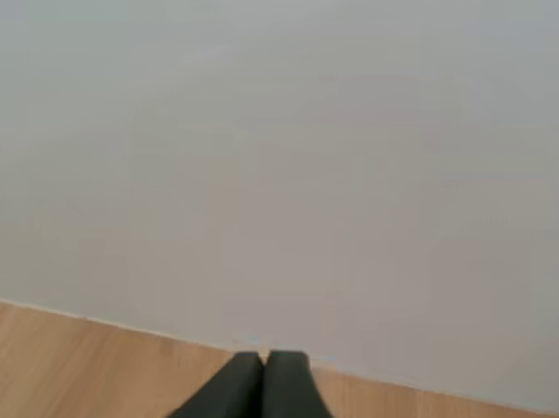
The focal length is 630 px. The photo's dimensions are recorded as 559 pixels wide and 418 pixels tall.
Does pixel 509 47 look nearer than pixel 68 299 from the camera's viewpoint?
Yes

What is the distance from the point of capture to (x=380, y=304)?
0.503 metres

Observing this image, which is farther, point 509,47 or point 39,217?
point 39,217

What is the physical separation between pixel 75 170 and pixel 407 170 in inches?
9.89

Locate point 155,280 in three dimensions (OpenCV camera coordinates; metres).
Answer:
(-0.100, 0.058, 0.524)

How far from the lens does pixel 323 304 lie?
1.675 ft

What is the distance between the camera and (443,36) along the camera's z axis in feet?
1.346

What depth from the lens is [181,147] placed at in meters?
0.471

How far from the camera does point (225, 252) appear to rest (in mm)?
503

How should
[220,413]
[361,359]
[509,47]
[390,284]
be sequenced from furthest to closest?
[361,359], [390,284], [509,47], [220,413]

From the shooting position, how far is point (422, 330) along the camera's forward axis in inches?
19.96

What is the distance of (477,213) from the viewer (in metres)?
0.459

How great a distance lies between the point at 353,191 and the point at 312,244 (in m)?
0.055

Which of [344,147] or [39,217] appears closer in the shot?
[344,147]

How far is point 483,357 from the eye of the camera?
510mm

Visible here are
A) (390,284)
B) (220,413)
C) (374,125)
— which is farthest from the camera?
(390,284)

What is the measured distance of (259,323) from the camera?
52.7cm

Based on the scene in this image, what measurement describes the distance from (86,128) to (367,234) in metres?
0.224

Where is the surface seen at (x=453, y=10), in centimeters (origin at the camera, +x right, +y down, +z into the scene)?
(11.4, -13.1, 40.2)

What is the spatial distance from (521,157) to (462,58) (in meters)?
0.084

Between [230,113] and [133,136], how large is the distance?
76 mm

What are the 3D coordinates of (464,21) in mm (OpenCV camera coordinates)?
(123, -124, 404)

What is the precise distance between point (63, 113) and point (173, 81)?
0.088m
